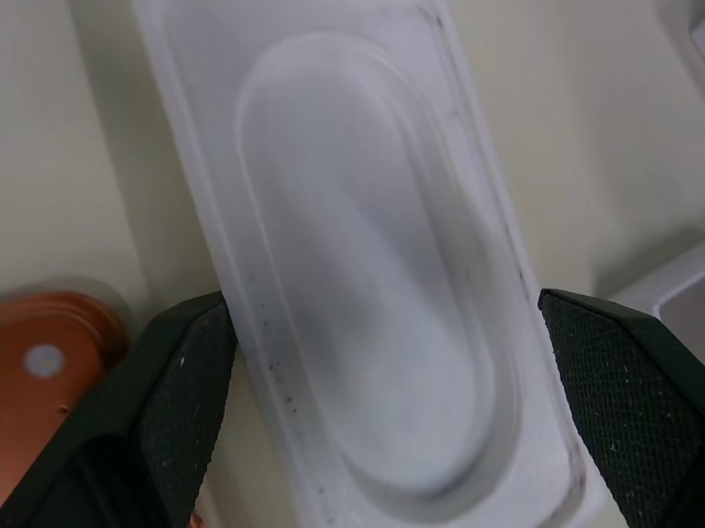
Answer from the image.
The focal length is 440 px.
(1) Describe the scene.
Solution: A white rectangular object with a rounded oblong recess lies at an angle between two black textured gripper jaws. An orange-brown object with a pale round spot is at the left, and parts of other pale objects show at the right edge. Everything sits on a plain cream-coloured surface.
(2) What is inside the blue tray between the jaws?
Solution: The tray between the jaws is white, not blue, and nothing is in it.
(3) Pixel [381, 110] and pixel [221, 211]: which is further from the camera?
Solution: Probably pixel [381, 110].
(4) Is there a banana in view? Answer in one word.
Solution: No
